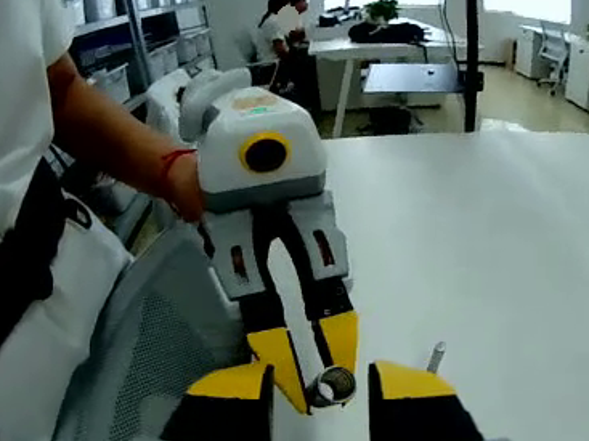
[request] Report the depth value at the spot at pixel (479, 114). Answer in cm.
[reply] 264.4 cm
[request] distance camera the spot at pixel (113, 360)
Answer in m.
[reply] 0.277 m
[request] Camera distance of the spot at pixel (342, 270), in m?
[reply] 0.190 m
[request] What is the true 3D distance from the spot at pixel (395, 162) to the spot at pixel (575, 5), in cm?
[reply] 540.7 cm
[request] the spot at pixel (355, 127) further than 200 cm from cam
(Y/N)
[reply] Y
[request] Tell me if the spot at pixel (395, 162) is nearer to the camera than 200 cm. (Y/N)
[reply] Y
